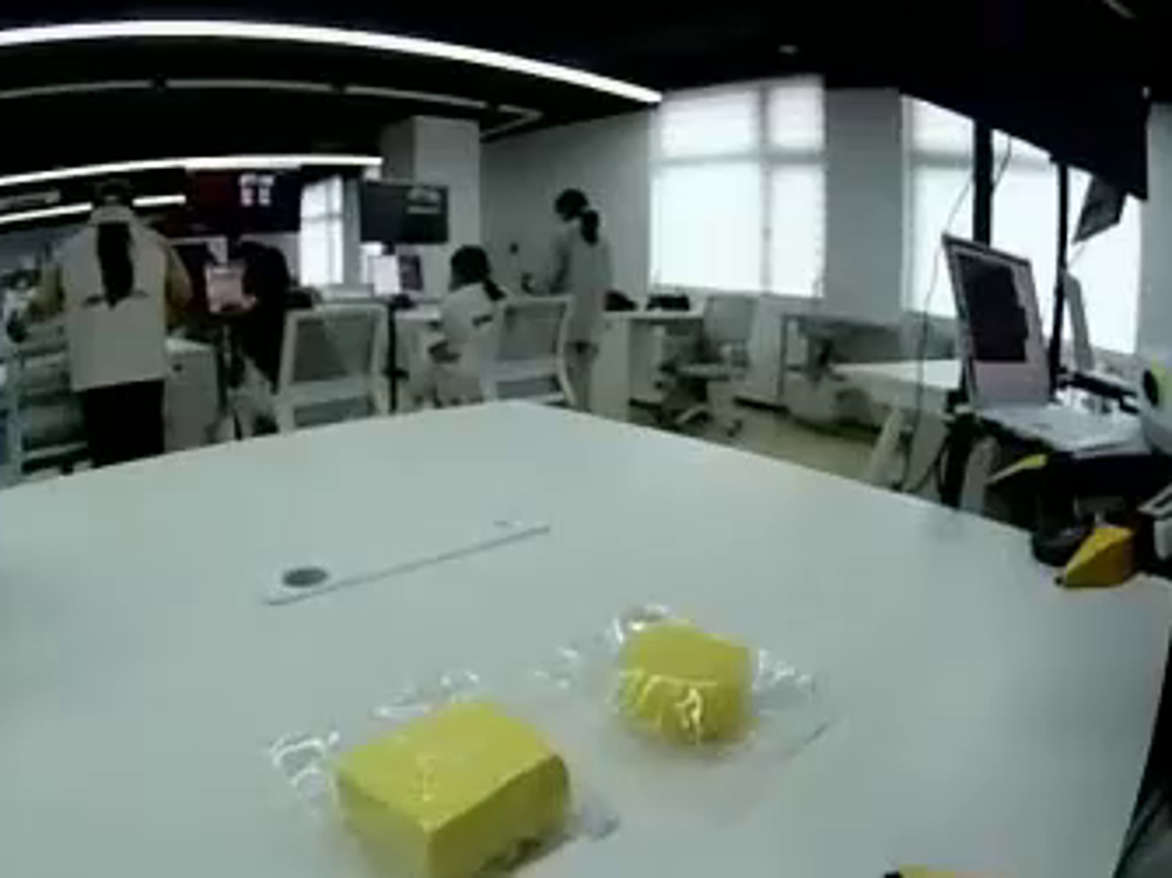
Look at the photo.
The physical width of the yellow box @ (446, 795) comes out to nine centimetres.
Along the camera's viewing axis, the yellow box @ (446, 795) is thirty centimetres out.
